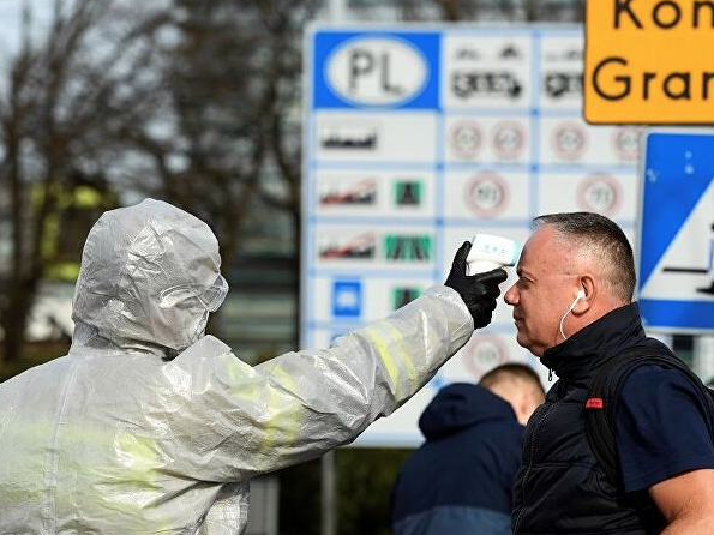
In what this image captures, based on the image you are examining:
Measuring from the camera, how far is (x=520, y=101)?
19562mm

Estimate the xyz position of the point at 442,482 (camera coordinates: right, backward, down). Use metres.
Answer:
(0.29, -11.82, 0.72)

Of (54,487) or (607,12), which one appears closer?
(54,487)

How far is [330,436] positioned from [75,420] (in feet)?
1.62

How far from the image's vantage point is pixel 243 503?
6.98 meters

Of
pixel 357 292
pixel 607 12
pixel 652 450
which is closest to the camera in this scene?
pixel 652 450

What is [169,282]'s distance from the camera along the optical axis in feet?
22.3

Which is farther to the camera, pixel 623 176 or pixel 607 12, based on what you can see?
pixel 623 176

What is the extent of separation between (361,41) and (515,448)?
7989 millimetres

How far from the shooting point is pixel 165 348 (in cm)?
683

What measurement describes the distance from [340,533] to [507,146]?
1800 centimetres

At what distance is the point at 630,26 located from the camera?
11093 mm

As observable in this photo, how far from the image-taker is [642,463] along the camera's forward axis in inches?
257

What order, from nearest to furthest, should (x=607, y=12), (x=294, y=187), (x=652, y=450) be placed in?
(x=652, y=450), (x=607, y=12), (x=294, y=187)

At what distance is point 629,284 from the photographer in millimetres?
7289

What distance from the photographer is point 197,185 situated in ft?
167

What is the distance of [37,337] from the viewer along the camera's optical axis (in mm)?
55285

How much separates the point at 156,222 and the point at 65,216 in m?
44.9

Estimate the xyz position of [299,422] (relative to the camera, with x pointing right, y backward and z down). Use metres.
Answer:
(-0.11, -6.67, 0.29)

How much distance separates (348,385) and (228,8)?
46.6 m

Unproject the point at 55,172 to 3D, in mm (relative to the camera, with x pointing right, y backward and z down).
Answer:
(-4251, -49699, -1347)

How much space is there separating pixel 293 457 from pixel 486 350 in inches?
494

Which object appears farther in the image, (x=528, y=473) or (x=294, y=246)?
(x=294, y=246)
